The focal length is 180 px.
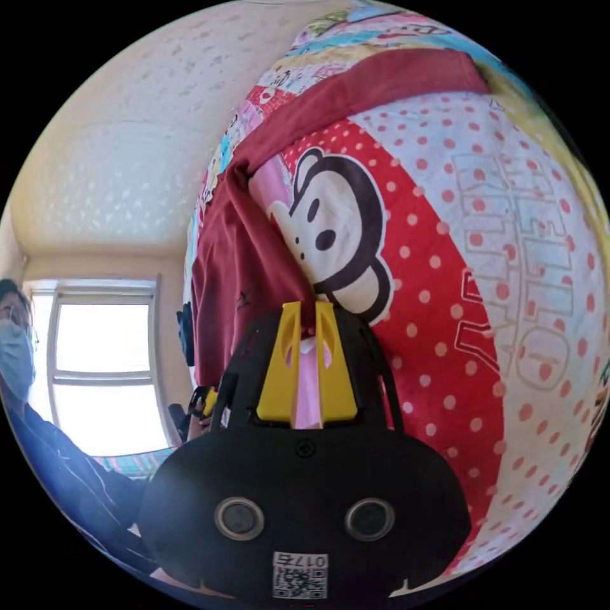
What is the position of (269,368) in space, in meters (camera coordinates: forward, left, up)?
(0.076, 0.016, -0.026)

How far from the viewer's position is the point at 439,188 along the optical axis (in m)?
0.071

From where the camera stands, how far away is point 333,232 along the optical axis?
0.136 meters

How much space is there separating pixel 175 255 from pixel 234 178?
5.609ft

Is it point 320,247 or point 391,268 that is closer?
point 391,268

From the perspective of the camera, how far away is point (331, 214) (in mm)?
136

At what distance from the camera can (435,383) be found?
0.076m

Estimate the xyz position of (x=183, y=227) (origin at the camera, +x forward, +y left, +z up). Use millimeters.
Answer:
(1251, 1064, 734)

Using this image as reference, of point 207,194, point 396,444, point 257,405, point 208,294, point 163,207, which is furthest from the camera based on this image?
point 163,207

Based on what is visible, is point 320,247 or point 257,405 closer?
point 257,405

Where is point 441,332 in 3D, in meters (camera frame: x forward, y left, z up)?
(0.077, -0.072, -0.011)

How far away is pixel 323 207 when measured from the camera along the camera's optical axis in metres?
0.143

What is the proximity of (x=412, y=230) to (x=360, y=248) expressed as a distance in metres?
0.038

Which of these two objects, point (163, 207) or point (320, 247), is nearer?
point (320, 247)

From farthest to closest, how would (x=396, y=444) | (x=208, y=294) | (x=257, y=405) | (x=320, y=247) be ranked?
1. (x=208, y=294)
2. (x=320, y=247)
3. (x=257, y=405)
4. (x=396, y=444)

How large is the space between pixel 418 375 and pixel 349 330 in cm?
4.8

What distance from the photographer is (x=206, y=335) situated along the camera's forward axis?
0.351 m

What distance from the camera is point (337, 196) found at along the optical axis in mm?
130

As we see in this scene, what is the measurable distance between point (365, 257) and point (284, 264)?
8.5 centimetres

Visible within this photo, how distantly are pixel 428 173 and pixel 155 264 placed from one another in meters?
2.043

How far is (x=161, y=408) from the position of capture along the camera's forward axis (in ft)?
3.443

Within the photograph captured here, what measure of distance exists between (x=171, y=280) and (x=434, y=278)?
6.364 feet

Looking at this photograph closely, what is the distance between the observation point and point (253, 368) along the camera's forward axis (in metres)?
0.076
